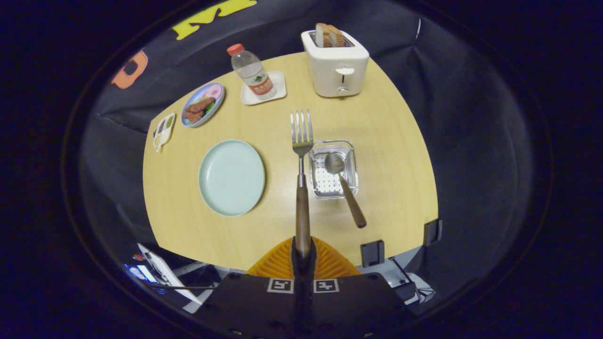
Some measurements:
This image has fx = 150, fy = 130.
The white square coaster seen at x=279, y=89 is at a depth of 37.9 cm.
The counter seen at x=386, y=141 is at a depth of 33.1 cm.
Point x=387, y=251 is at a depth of 27.5 cm.
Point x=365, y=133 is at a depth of 34.0 cm.
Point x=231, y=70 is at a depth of 49.2 cm.
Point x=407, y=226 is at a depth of 28.3 cm.
